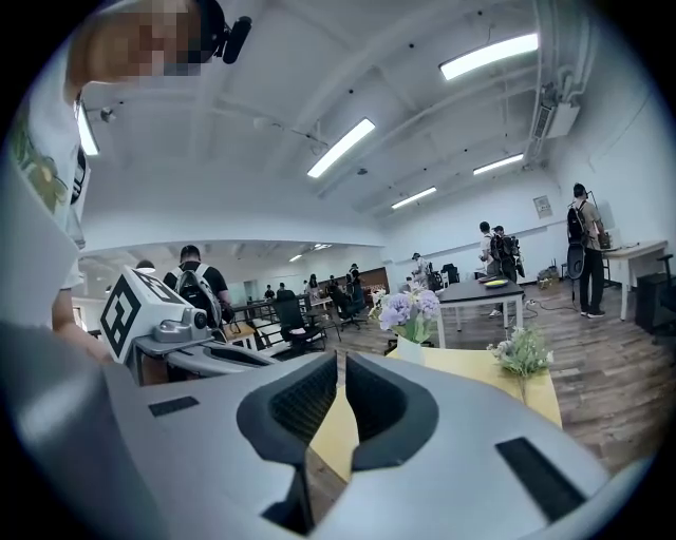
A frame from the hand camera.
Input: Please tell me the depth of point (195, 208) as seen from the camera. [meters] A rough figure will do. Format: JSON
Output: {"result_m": 2.20}
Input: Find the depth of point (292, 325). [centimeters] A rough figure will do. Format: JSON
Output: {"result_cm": 261}
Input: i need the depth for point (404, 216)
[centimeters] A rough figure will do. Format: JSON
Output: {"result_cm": 560}
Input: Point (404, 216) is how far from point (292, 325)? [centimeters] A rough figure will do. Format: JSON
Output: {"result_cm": 534}
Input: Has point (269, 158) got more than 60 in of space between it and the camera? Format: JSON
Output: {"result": true}
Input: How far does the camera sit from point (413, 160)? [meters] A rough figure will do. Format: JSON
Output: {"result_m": 3.28}
